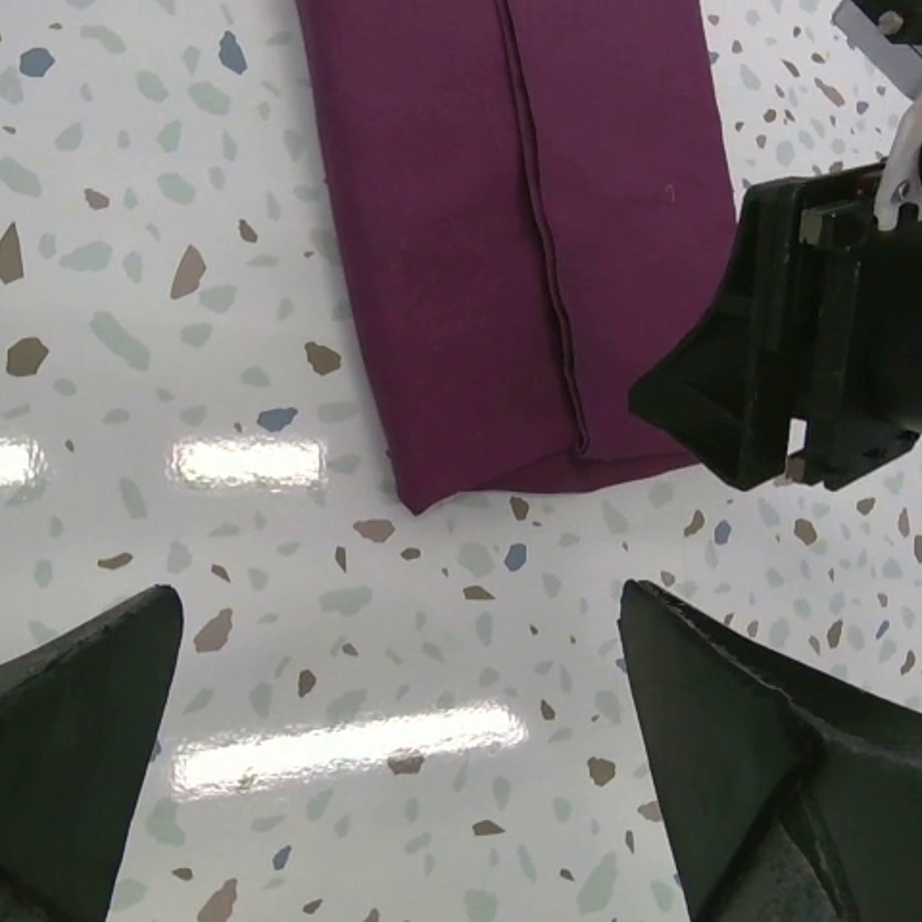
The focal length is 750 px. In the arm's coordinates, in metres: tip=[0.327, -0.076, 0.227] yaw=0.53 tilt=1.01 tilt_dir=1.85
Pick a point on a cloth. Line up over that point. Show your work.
Cloth: pixel (527, 164)
Spot straight below the gripper: (244, 573)
Error right in the image ~ 0.126 m
Error up in the image ~ 0.207 m
Image right, in the arm's axes = (cos(yaw), sin(yaw)) = (cos(0.53), sin(0.53)) = (0.863, 0.506)
Image up, in the arm's axes = (-sin(yaw), cos(yaw)) = (-0.506, 0.863)
Move = error right * image right + error up * image up = 0.126 * (0.863, 0.506) + 0.207 * (-0.506, 0.863) = (0.004, 0.242) m
Goal = tip + move = (0.327, -0.076) + (0.004, 0.242) = (0.331, 0.166) m
Distance to move = sqrt(0.004**2 + 0.242**2) = 0.242 m
Lined up already (within 0.02 m)? 0.242 >= 0.02, so no
